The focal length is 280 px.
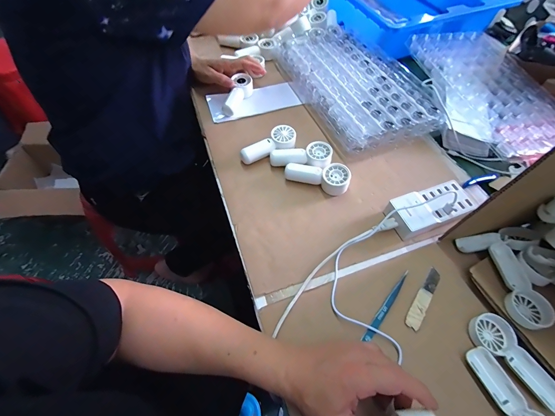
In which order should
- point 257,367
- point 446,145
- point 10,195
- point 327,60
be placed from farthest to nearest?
point 10,195, point 327,60, point 446,145, point 257,367

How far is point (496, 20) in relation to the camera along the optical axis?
828 mm

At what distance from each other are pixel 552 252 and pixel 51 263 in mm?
1533

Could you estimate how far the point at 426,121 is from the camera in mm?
518

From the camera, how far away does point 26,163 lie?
113.8 centimetres

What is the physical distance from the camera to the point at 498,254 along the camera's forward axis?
0.40 meters

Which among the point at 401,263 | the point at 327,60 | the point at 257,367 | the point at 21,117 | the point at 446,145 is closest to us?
the point at 257,367

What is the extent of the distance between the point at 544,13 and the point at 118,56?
3.425ft

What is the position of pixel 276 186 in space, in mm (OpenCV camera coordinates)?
(-1, -38, 487)

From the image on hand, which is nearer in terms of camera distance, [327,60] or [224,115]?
[224,115]

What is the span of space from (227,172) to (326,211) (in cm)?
19.4

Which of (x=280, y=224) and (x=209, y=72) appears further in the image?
(x=209, y=72)

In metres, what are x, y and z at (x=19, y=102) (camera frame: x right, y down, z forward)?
(-1.125, -0.461, 1.198)

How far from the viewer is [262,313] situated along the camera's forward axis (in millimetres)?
372

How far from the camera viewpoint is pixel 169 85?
539 mm

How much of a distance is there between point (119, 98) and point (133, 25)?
0.13 m

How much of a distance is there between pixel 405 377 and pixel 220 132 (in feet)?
1.61

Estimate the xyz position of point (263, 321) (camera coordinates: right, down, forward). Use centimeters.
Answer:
(-1.8, 15.0, 36.4)

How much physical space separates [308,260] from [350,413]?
0.19 metres

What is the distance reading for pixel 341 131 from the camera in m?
0.51

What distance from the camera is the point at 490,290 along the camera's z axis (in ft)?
1.21

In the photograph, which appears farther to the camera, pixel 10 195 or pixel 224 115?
pixel 10 195

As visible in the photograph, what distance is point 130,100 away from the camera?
0.53 m
